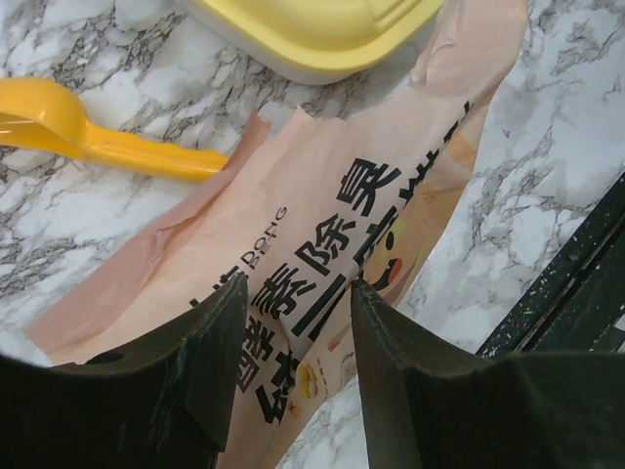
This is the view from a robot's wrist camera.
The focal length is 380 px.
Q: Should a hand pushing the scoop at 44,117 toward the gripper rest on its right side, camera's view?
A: No
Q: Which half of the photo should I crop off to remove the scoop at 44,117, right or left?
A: Left
